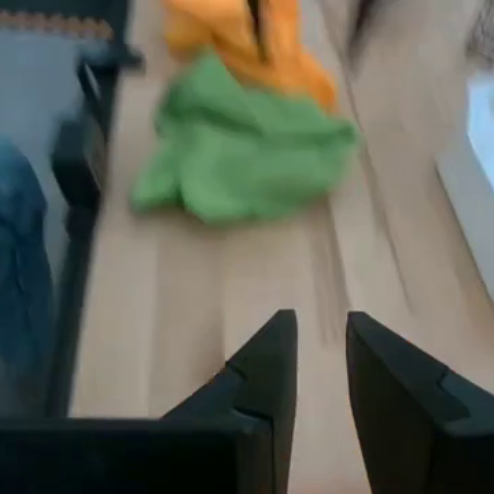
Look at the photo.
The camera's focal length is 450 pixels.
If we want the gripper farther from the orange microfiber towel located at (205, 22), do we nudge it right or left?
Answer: Right
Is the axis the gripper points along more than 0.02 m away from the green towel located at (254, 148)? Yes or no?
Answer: Yes
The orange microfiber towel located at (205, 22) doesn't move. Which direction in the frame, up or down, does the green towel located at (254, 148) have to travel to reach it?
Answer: Up
